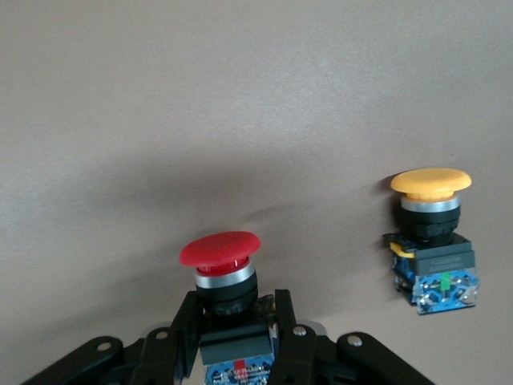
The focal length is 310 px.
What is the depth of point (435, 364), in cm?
21.2
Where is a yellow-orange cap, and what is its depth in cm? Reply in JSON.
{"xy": [425, 184], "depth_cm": 16.3}
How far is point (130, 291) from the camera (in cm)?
19.5
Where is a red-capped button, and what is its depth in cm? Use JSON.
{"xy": [218, 254], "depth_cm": 14.0}
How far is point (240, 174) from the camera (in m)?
0.19
